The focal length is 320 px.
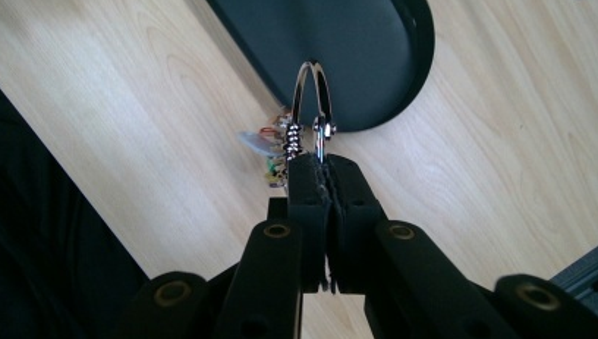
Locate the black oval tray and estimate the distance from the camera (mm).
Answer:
[415, 82], 301 mm

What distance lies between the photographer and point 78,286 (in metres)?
0.31

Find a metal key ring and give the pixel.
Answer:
(304,87)

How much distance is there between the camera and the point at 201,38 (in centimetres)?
28.8

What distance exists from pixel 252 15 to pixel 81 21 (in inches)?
5.98

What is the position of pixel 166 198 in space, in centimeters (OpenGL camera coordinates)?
(-12.5, -2.8, -29.9)

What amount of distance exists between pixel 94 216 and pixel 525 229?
437mm

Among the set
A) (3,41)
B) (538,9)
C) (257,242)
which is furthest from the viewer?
(538,9)

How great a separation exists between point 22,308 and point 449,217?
0.43 meters

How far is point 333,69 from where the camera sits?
30.2 cm

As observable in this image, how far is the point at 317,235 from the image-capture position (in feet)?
0.27

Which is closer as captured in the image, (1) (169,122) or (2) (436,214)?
(1) (169,122)

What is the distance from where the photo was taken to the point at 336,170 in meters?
0.10

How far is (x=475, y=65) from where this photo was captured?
31.4 cm

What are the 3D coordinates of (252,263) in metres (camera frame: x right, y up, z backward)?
(-0.009, -0.019, -0.063)

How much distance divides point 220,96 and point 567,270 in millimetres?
410

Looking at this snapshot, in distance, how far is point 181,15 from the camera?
28.4cm

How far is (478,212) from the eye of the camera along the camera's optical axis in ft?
1.08

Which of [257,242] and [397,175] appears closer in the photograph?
[257,242]
